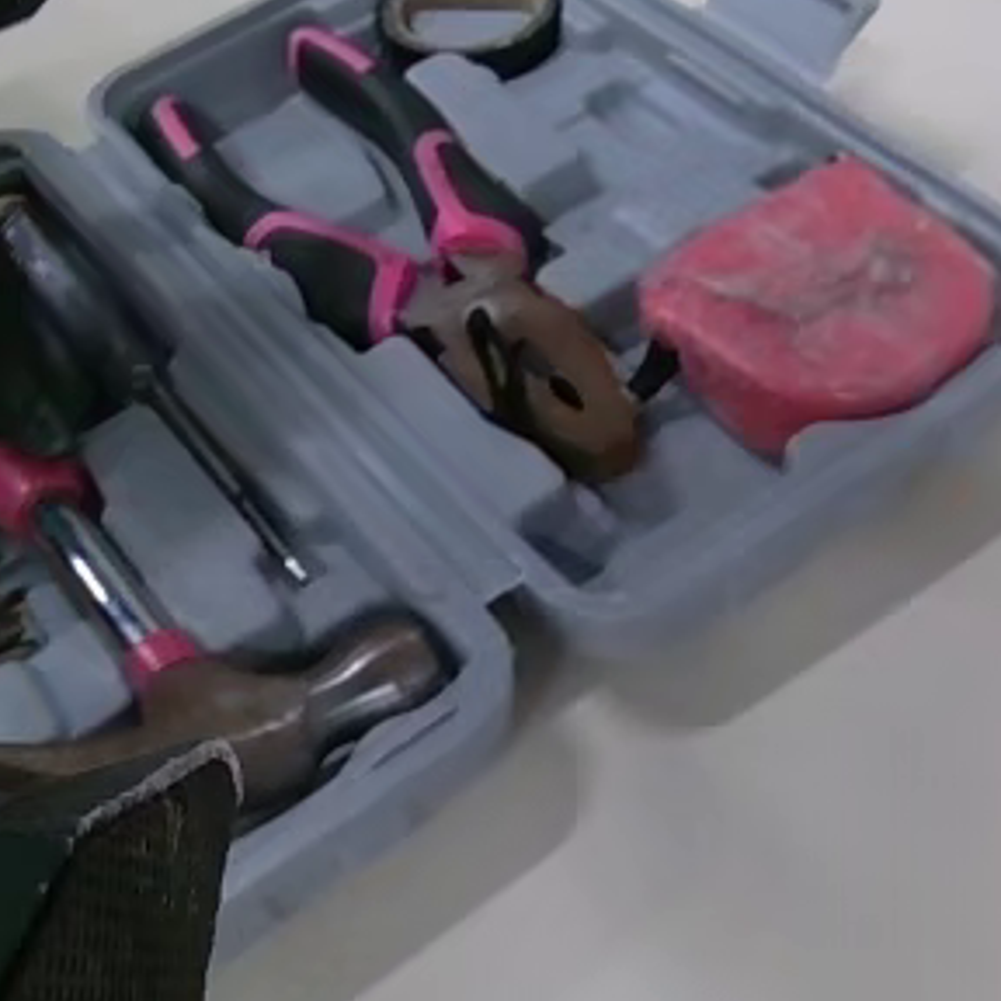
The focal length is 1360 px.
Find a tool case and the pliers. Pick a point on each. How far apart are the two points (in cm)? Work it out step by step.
Tool case: at (672, 112), depth ≈ 29.8 cm
Pliers: at (519, 349), depth ≈ 25.3 cm
Difference in the image plane ≈ 7.1 cm
Depth difference = 29.8 - 25.3 = 4.5 cm
Total distance = √(difference in the image plane² + depth difference²) = √(7.1² + 4.5²) = 8.4 cm
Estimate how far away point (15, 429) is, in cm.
23.4
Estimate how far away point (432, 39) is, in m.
0.321
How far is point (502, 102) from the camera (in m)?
0.299
